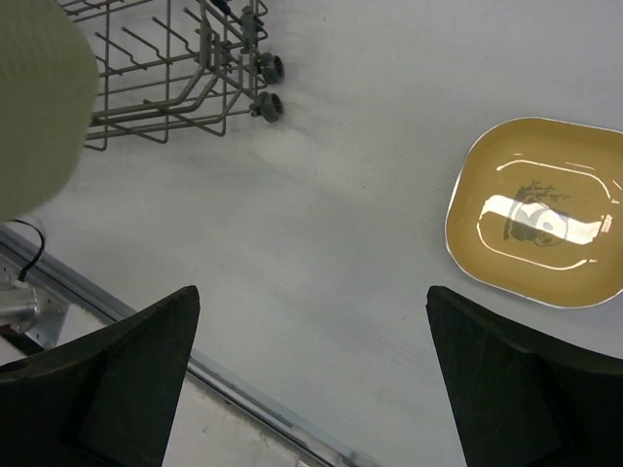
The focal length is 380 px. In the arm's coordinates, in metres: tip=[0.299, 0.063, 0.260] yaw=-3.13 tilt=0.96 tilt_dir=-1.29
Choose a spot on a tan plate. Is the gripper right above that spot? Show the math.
Tan plate: pixel (535, 226)
Spot straight below the gripper: (407, 274)
Error right in the picture ~ 0.119 m
Error up in the picture ~ 0.044 m
Picture right, in the arm's axes = (cos(yaw), sin(yaw)) = (cos(-3.13), sin(-3.13)) = (-1.000, -0.012)
Picture up, in the arm's axes = (-sin(yaw), cos(yaw)) = (0.012, -1.000)
Move = error right * picture right + error up * picture up = 0.119 * (-1.000, -0.012) + 0.044 * (0.012, -1.000) = (-0.118, -0.045) m
Goal = tip + move = (0.299, 0.063) + (-0.118, -0.045) = (0.181, 0.018) m
Length of the move = sqrt((-0.118)**2 + (-0.045)**2) = 0.126 m
Lined up (within 0.02 m)? 0.126 >= 0.02, so no
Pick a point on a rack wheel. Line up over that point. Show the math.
Rack wheel: pixel (269, 63)
Spot straight below the gripper: (407, 274)
Error right in the picture ~ -0.144 m
Error up in the picture ~ 0.244 m
Picture right, in the arm's axes = (cos(yaw), sin(yaw)) = (cos(-3.13), sin(-3.13)) = (-1.000, -0.012)
Picture up, in the arm's axes = (-sin(yaw), cos(yaw)) = (0.012, -1.000)
Move = error right * picture right + error up * picture up = -0.144 * (-1.000, -0.012) + 0.244 * (0.012, -1.000) = (0.147, -0.242) m
Goal = tip + move = (0.299, 0.063) + (0.147, -0.242) = (0.446, -0.179) m
Length of the move = sqrt(0.147**2 + (-0.242)**2) = 0.283 m
Lined up before the move (within 0.02 m)? 0.283 >= 0.02, so no
